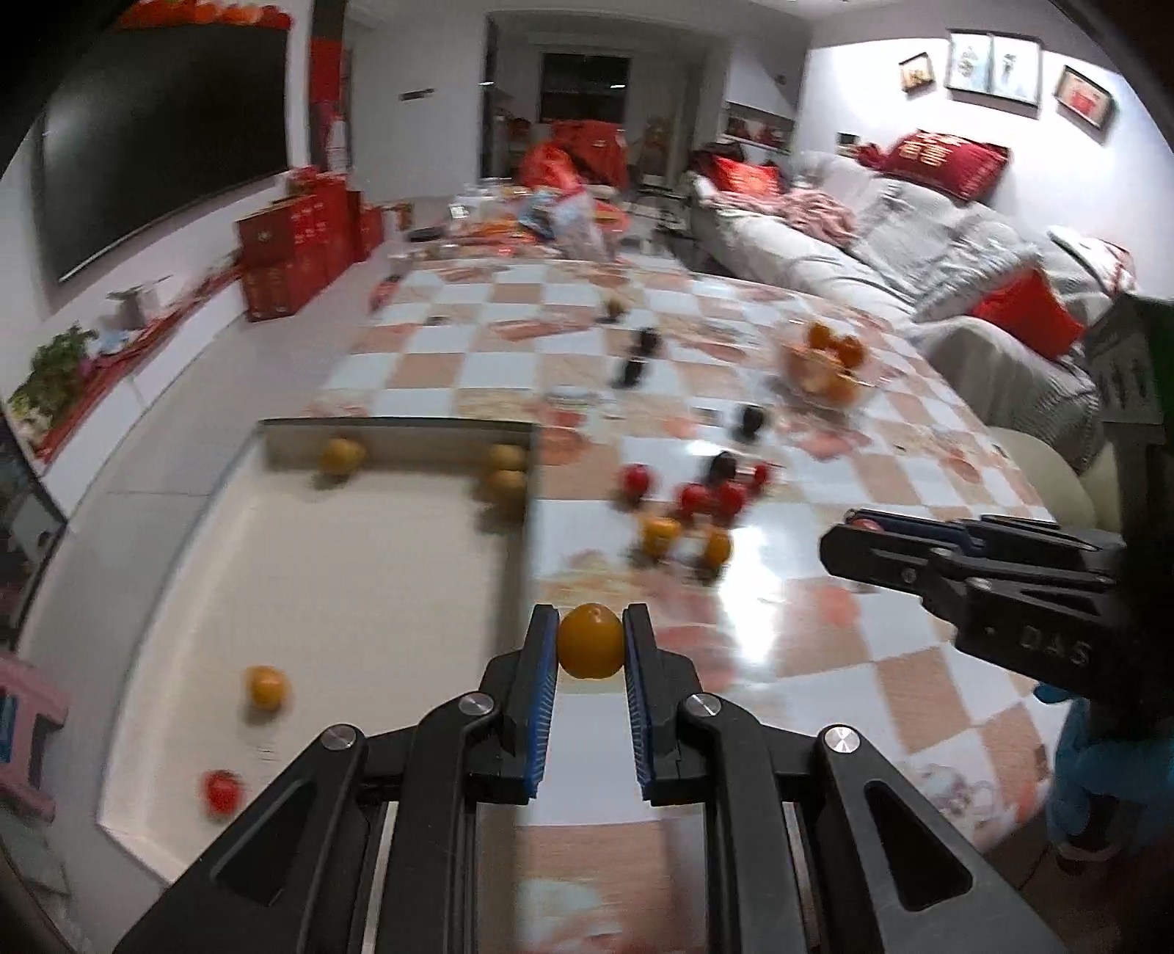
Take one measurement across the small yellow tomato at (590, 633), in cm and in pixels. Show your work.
Physical size ≈ 2.0 cm
Edges: (590, 602), (590, 679)
Size in the image = 679 − 602 = 77 px
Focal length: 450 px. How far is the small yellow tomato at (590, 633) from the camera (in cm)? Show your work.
Depth = focal length × physical size ÷ size in the image = 450 × 2.0 ÷ 77 = 11.7 cm
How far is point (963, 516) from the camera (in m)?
0.305
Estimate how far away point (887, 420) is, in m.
0.393
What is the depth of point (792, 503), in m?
0.294
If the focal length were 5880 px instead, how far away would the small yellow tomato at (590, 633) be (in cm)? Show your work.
Depth = focal length × physical size ÷ size in the image = 5880 × 2.0 ÷ 77 = 152.7 cm
